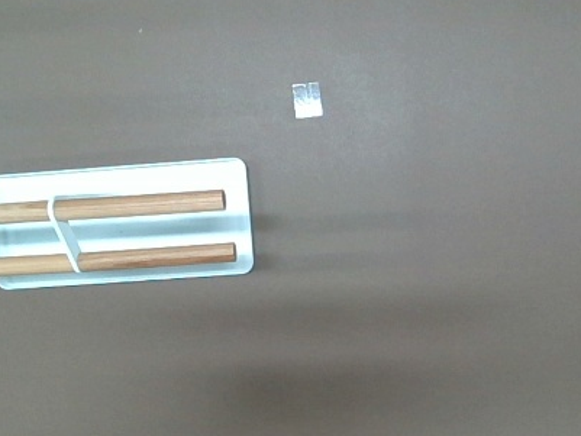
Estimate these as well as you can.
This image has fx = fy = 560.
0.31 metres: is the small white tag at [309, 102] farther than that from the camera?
yes

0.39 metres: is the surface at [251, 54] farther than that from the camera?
yes

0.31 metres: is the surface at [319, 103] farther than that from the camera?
yes

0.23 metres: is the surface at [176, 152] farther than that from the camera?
yes

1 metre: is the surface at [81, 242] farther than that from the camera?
no

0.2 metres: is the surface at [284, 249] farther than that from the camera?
yes

